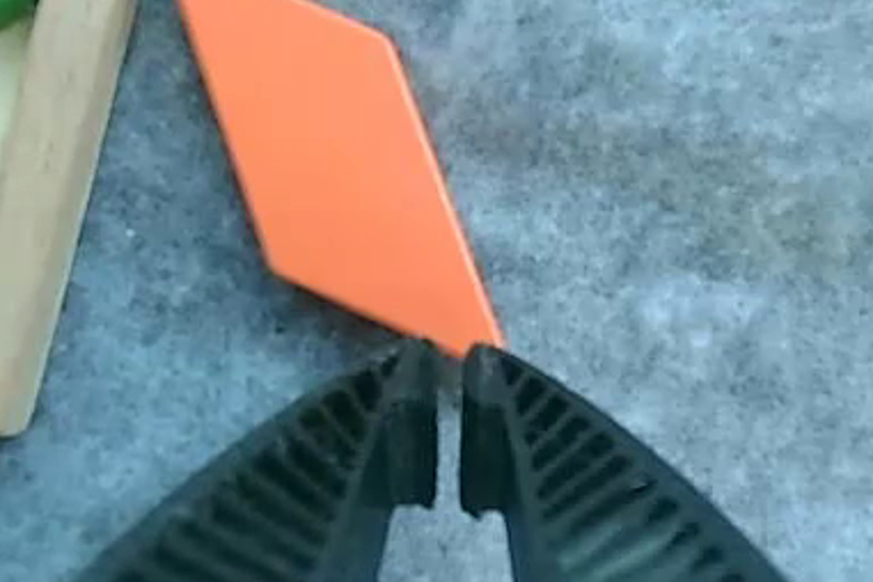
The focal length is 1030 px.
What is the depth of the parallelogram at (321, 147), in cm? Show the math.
Actual size ≈ 2.5 cm
Endpoints: (237, 178), (418, 112)
Size in the image = √((418 - 237)² + (178 - 112)²) = 193 px
Depth = focal length × actual size / size in the image = 1030 × 2.5 / 193 = 13.3 cm
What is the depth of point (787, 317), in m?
0.15
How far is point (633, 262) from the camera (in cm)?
14.7
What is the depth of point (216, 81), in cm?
13.5
